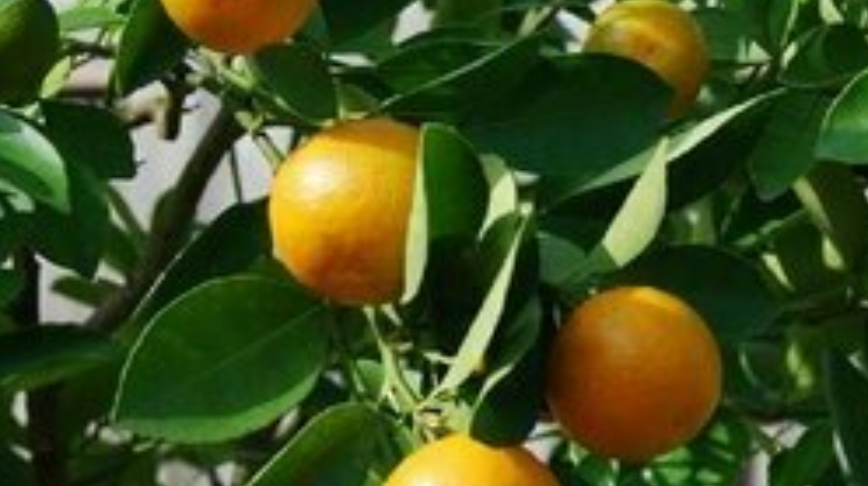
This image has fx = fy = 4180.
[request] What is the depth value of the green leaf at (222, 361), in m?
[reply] 0.906
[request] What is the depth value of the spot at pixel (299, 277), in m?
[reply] 0.904
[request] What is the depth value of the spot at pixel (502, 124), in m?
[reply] 0.937
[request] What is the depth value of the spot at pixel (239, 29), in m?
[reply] 0.909
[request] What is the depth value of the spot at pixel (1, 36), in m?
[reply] 0.968
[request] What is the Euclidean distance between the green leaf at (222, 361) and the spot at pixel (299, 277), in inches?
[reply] 1.0
